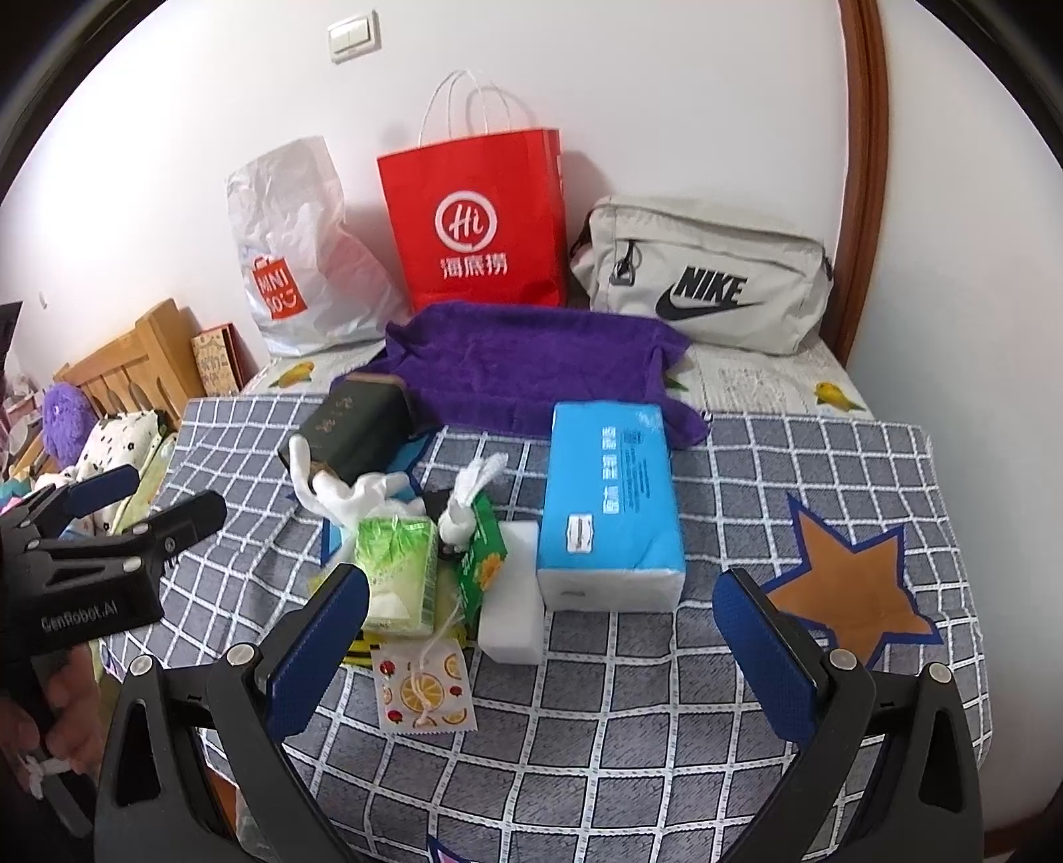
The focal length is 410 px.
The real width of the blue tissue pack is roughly 8.4 centimeters.
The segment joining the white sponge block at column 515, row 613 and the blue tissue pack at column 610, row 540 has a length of 7.0 centimeters.
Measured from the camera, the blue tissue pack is 23.3 centimeters away.
